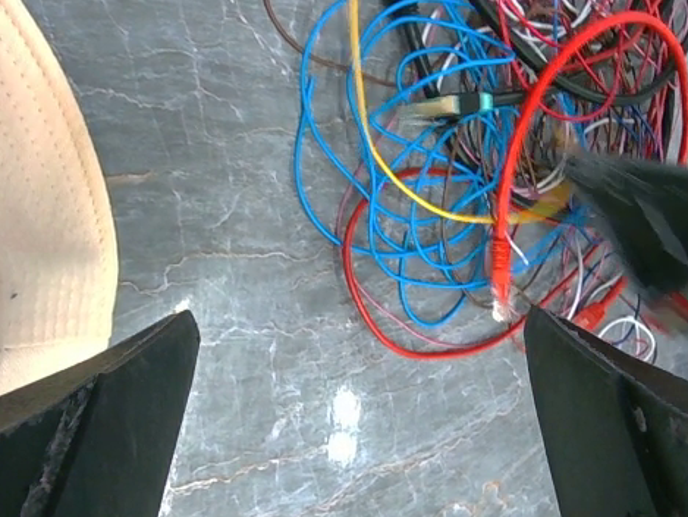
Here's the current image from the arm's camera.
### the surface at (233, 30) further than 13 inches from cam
no

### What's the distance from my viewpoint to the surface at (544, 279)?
Around 13.1 inches.

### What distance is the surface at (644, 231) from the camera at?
It's roughly 10.0 inches from the lens.

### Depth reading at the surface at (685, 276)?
It's 9.2 inches away.

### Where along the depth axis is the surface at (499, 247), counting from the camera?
Maybe 10.8 inches.

